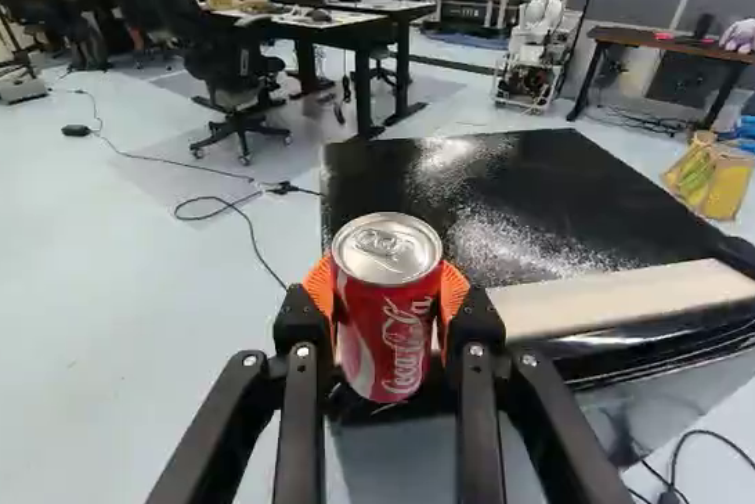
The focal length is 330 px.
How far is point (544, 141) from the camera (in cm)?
56.9
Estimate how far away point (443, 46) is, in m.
5.019
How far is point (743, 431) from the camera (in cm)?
92.5
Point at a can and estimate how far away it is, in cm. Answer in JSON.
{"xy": [385, 252], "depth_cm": 16.1}
